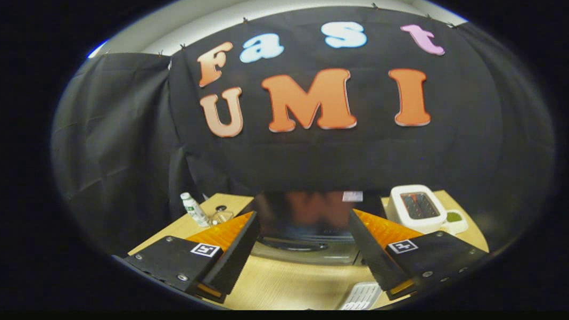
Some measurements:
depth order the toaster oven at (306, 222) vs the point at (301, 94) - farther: the point at (301, 94)
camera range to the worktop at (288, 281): 13.0 inches
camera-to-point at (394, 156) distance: 24.5 inches
